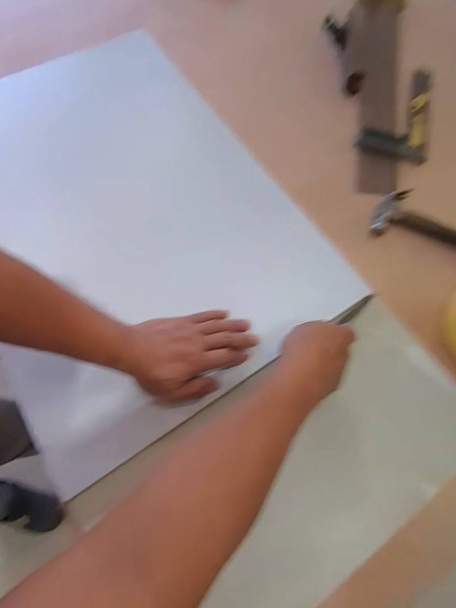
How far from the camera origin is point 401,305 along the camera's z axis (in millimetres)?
532

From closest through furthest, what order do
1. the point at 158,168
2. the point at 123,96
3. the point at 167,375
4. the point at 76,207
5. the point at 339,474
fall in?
the point at 167,375 → the point at 339,474 → the point at 123,96 → the point at 158,168 → the point at 76,207

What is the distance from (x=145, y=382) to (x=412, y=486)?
350 mm

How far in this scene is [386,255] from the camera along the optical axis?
0.534 m

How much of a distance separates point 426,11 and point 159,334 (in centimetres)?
102.8

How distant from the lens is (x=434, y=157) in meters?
0.587

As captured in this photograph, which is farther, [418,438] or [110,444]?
[418,438]

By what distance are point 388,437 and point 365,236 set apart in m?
0.306

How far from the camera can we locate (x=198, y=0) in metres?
0.756

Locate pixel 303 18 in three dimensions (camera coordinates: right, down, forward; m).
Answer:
(0.196, -0.741, 0.849)

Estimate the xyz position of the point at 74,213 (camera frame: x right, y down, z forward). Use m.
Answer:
(-0.412, -0.245, 0.881)

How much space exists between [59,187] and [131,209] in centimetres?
18.1

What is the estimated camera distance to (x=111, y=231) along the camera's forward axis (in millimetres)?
928

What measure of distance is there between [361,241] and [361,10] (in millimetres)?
607

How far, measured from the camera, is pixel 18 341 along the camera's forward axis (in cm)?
30.9

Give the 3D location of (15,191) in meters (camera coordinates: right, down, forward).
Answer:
(-0.521, -0.277, 0.803)

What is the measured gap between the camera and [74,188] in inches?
32.96

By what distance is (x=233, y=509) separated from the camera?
0.237m

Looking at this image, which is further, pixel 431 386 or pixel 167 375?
pixel 431 386

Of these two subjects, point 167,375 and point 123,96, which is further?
point 123,96

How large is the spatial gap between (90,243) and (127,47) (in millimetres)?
495

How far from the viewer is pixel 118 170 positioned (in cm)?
79.9

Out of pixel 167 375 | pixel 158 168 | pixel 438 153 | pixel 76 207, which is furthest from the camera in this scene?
pixel 76 207
